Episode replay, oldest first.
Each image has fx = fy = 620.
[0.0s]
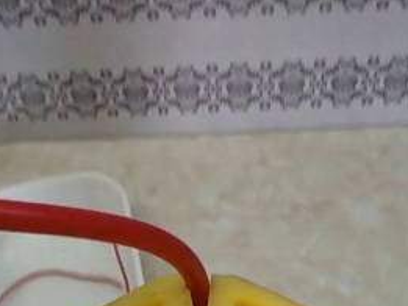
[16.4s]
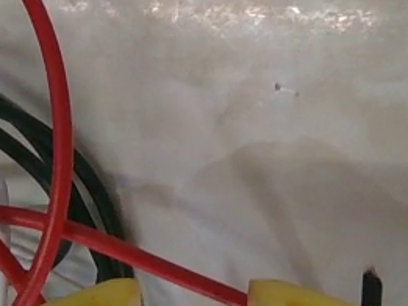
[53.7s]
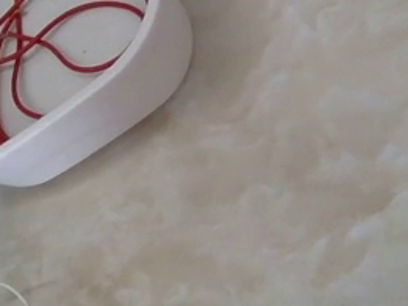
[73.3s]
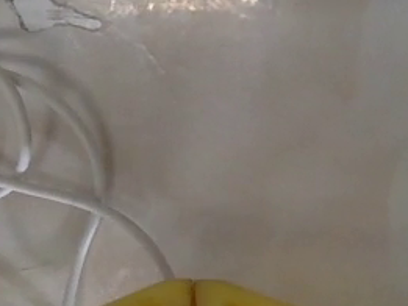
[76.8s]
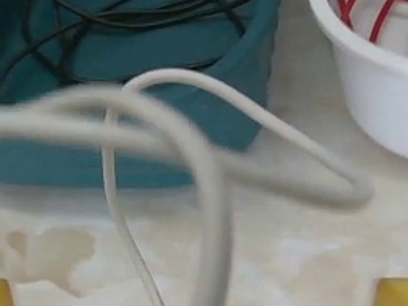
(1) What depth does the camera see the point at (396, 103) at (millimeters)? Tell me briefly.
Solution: Somewhere near 201 mm.
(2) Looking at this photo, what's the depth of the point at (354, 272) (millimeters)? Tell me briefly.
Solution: Roughly 216 mm.
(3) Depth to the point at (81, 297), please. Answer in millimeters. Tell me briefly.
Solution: Estimated at 231 mm.
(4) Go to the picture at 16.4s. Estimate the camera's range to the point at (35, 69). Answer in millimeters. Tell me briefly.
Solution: I'd estimate 129 mm.
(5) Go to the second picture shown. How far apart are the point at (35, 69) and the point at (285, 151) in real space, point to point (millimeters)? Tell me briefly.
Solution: About 56 mm.
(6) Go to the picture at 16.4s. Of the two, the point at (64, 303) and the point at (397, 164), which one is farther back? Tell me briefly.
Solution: The point at (397, 164) lies farther out.
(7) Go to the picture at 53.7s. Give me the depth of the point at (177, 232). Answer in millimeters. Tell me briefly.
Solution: Somewhere near 303 mm.
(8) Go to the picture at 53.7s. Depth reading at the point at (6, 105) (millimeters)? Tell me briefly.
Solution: It's roughly 364 mm from the lens.
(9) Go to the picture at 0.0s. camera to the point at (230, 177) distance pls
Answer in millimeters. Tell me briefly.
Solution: Maybe 703 mm.
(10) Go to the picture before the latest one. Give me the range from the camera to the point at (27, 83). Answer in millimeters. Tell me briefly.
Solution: About 101 mm from the camera.
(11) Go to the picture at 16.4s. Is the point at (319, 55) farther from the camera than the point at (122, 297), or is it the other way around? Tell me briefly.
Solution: It's the point at (319, 55).
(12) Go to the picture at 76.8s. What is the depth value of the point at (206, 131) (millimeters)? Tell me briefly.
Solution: The point at (206, 131) sits about 221 mm away.
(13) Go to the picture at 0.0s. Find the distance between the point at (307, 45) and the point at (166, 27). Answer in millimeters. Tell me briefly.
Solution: Around 154 mm.
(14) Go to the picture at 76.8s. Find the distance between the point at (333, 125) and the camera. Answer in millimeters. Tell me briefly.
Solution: 254 mm.
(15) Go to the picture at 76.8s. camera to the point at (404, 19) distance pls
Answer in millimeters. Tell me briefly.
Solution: 276 mm from the camera.
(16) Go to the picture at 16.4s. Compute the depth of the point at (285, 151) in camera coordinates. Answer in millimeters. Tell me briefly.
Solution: Maybe 115 mm.
